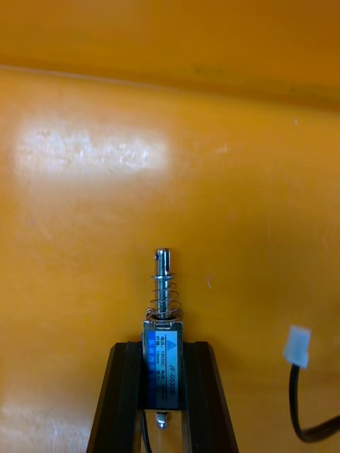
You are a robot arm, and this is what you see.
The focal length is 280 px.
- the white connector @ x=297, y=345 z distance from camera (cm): 10.3
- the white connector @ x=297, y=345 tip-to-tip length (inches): 0.6
